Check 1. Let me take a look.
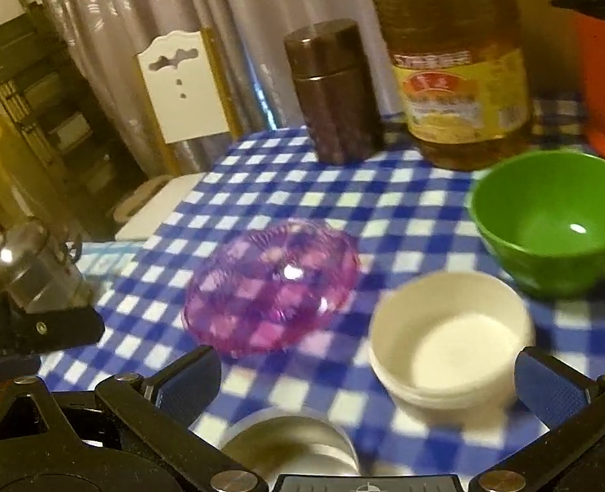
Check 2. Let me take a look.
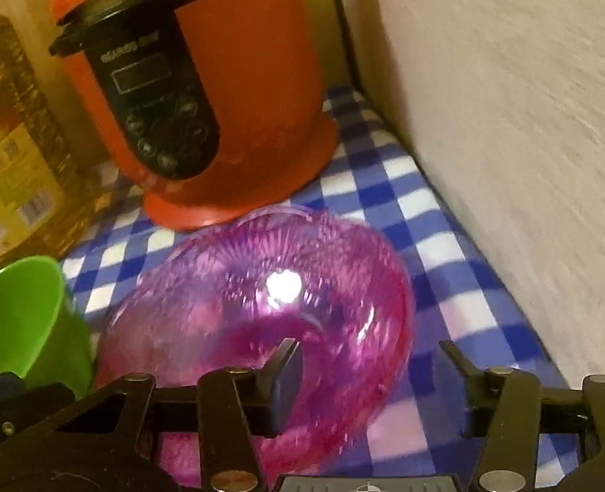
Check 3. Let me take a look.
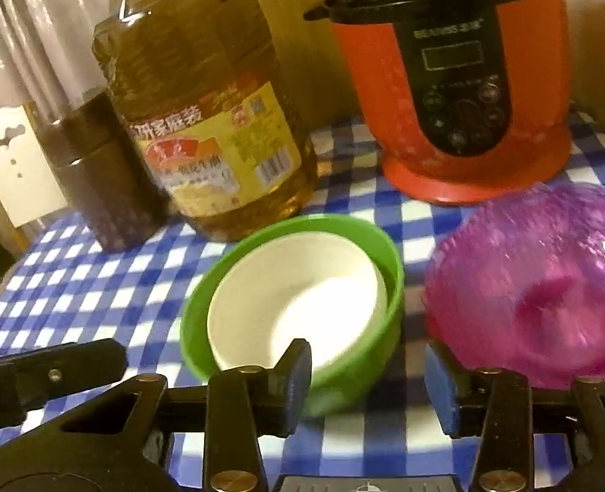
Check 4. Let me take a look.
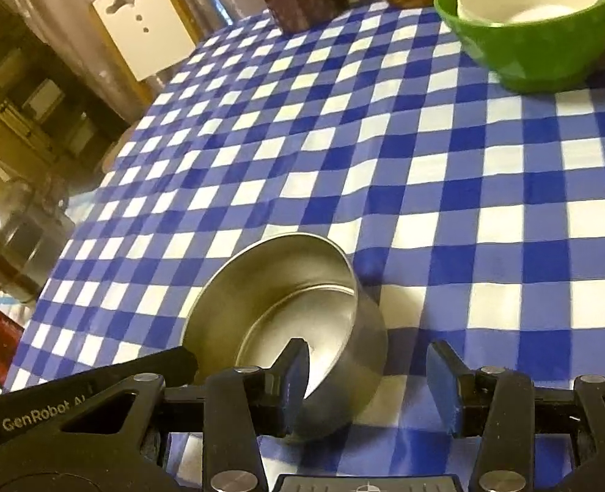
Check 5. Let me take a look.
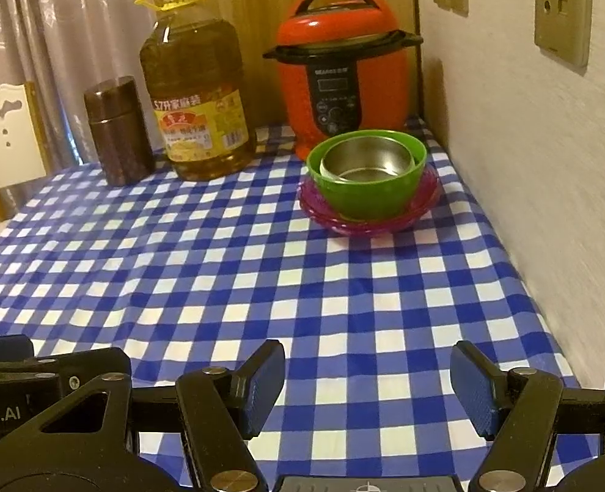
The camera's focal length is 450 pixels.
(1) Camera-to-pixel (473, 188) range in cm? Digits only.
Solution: 63.7
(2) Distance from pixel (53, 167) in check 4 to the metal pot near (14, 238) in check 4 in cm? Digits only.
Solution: 124.8
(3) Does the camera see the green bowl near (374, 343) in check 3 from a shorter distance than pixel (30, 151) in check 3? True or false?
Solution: True
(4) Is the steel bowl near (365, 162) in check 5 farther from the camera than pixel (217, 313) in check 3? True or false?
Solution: True
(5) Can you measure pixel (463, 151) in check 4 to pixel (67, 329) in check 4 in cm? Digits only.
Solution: 40.2
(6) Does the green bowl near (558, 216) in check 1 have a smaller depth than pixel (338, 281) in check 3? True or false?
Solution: False
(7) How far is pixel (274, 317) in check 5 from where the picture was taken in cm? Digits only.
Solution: 49.0
